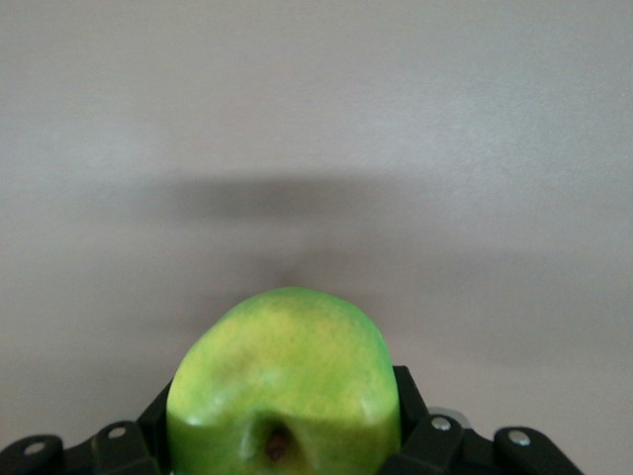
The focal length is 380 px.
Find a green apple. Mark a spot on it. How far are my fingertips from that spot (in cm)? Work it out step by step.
Where the fingertips would meet: pixel (293, 378), depth ≈ 16.4 cm
Green apple: pixel (284, 390), depth ≈ 11.2 cm
Forward = object depth - fingertip depth = 11.2 - 16.4 = -5.2 cm
Right of the fingertips ≈ 0.1 cm
Down from the fingertips ≈ -1.5 cm
Distance = √(forward² + right² + down²) = √((-5.2)² + 0.1² + (-1.5)²) = 5.4 cm
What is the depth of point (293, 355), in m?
0.12
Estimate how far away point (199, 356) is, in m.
0.12
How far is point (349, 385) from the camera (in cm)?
11.3
